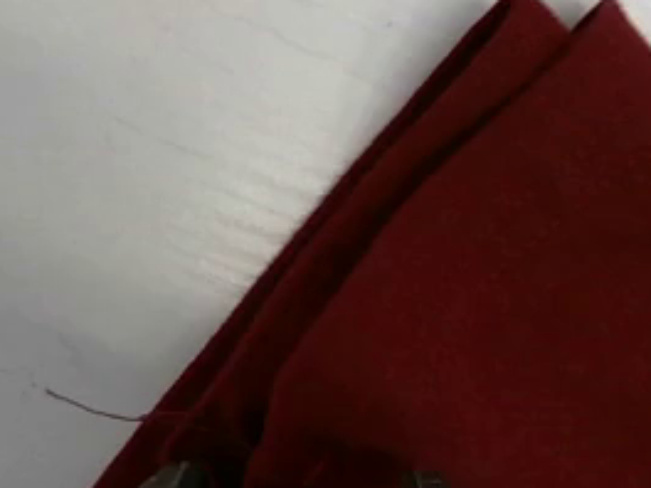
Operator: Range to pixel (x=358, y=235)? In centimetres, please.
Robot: Somewhere near 16.1 cm.
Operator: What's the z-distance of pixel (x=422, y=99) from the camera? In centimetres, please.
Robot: I'd say 16.6 cm.
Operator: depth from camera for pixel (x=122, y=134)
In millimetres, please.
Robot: Approximately 158 mm.
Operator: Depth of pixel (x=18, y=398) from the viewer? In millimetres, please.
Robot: Looks like 154 mm.
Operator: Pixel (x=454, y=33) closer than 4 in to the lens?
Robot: no
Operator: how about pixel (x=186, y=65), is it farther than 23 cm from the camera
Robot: no
